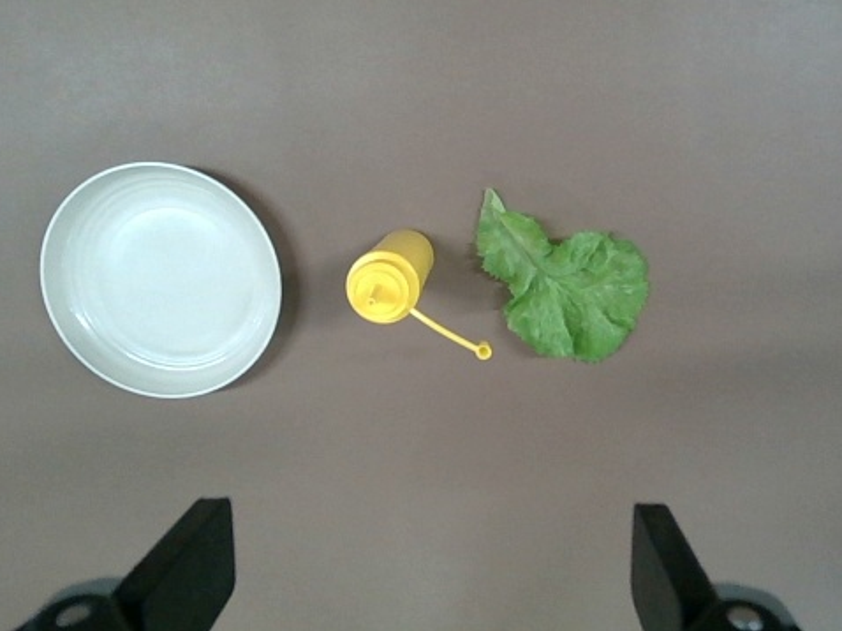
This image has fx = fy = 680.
Looking at the gripper, you'd find the green lettuce leaf off to the right in this shot.
As the camera sees it, getting the yellow squeeze bottle at pixel (386, 277) to the green lettuce leaf at pixel (578, 289) takes a move of 13.9 centimetres right, 1.2 centimetres down and 13.9 centimetres forward.
